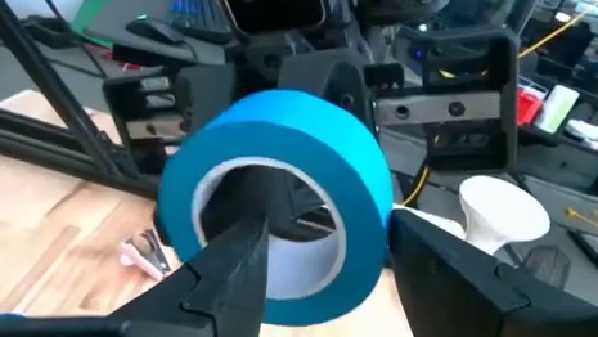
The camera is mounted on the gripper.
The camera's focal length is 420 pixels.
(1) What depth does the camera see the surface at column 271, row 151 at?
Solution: approximately 9.4 cm
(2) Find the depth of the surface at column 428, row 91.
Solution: approximately 16.5 cm
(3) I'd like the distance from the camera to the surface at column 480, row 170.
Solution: approximately 17.4 cm
